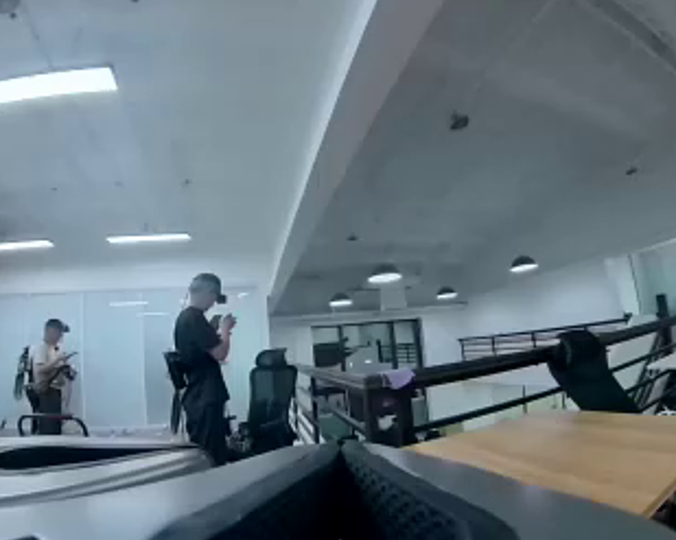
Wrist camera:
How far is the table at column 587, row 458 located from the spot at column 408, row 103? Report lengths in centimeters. I get 313.5cm.
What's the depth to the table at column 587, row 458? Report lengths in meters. Somewhere near 0.694m.
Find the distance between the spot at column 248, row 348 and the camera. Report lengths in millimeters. Depth: 5254mm.
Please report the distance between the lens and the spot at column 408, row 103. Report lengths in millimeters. Estimated at 2991mm.
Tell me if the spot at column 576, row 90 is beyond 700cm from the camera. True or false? False.
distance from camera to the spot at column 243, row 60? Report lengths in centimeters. Maybe 256.0cm.
